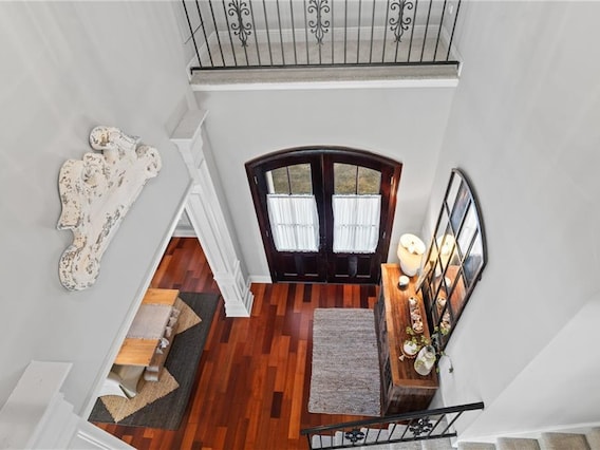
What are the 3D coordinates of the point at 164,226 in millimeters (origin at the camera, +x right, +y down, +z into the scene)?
(-1126, 13, 3202)

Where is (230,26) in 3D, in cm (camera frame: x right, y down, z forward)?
(-71, -205, 397)

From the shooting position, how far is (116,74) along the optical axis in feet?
8.26

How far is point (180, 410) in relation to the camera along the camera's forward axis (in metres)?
4.58

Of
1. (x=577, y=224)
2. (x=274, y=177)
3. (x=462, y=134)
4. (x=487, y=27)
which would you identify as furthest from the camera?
(x=274, y=177)

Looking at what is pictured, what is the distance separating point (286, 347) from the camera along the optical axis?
5115 millimetres

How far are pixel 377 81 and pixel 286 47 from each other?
1.16 metres

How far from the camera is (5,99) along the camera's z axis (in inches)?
69.4

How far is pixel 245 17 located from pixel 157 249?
254cm

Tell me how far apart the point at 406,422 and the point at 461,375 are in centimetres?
140

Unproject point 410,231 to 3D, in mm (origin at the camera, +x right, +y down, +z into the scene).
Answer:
(1443, 89, 4915)

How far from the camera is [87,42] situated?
2254 millimetres

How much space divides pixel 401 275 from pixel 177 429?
317cm

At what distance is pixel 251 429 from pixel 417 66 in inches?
167

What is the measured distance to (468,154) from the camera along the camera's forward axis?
10.3 ft

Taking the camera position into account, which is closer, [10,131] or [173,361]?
[10,131]

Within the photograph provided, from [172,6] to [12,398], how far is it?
3023 mm

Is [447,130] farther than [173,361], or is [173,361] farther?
[173,361]

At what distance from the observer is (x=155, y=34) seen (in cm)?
300

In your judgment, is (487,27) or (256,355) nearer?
(487,27)

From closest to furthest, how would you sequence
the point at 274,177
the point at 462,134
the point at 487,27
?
1. the point at 487,27
2. the point at 462,134
3. the point at 274,177

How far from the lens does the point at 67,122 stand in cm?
212

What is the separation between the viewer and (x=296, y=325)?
210 inches
